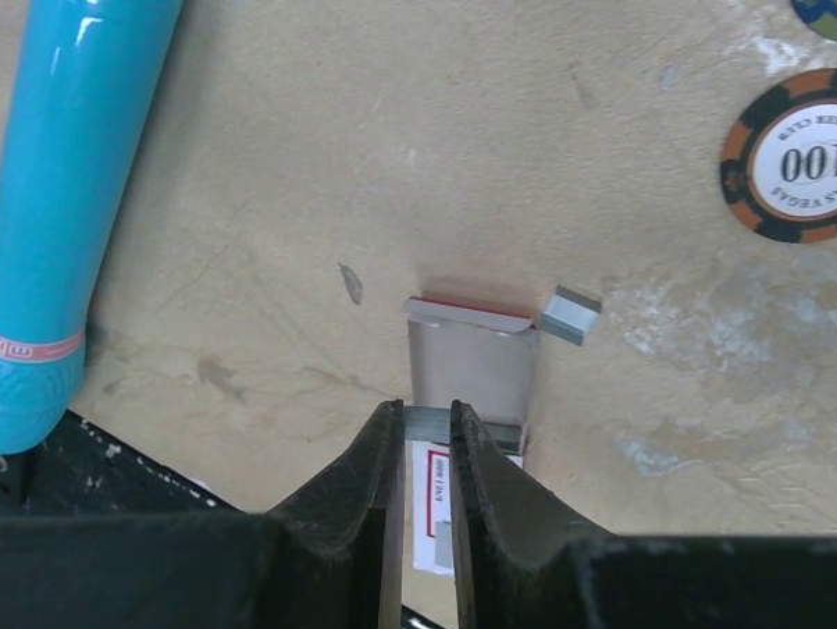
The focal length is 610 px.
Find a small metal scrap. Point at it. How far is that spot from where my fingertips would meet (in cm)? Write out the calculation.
Where the fingertips would meet: pixel (425, 449), depth ≈ 14.8 cm
Small metal scrap: pixel (572, 309), depth ≈ 17.6 cm
Forward = object depth - fingertip depth = 17.6 - 14.8 = 2.8 cm
Right of the fingertips ≈ 4.2 cm
Down from the fingertips ≈ -3.6 cm
Total distance = sqrt(forward^2 + right^2 + down^2) = sqrt(2.8^2 + 4.2^2 + (-3.6)^2) = 6.2 cm
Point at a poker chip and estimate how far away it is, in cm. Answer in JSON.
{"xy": [818, 153], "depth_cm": 13.9}
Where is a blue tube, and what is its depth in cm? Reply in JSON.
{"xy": [96, 41], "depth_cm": 14.8}
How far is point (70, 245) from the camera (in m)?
0.188
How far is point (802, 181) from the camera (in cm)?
14.2
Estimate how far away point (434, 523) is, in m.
0.225
